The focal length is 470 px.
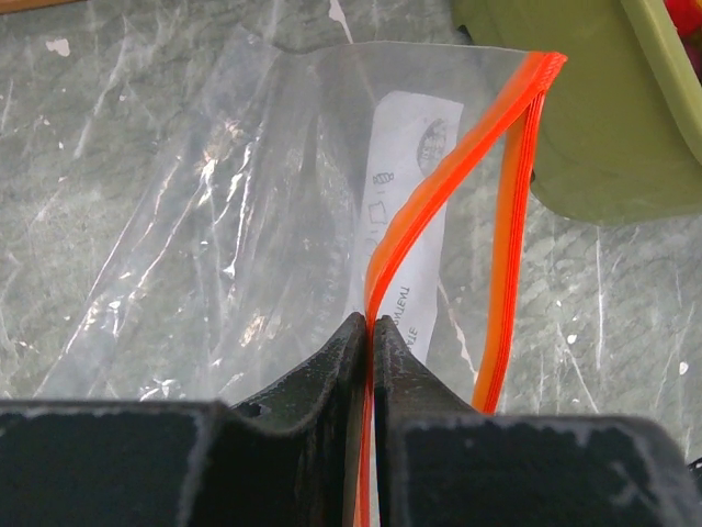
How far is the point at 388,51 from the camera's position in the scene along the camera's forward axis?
33.7 centimetres

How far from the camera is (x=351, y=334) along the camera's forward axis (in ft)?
0.395

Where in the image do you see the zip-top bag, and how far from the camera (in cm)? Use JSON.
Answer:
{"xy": [222, 198], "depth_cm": 31.4}

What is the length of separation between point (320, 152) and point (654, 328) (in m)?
0.295

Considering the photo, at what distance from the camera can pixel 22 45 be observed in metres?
0.302

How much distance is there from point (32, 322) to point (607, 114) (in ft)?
1.125

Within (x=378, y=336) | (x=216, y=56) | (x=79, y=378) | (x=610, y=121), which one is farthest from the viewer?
(x=216, y=56)

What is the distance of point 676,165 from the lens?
21.0 centimetres

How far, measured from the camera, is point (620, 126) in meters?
0.229

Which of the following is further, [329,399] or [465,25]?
[465,25]

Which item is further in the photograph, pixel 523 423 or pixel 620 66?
pixel 620 66

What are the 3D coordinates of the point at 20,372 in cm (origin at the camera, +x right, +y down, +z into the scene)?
(-19.1, 6.3, 28.8)

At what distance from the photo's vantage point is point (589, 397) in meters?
0.345

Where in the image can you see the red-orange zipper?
(452, 176)

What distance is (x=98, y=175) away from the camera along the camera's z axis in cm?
30.4

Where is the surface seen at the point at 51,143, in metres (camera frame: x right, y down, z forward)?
(-0.181, -0.073, 0.301)

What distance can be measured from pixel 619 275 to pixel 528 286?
0.267 feet

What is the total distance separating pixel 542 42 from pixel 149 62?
0.243 m

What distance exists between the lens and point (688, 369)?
1.186 ft
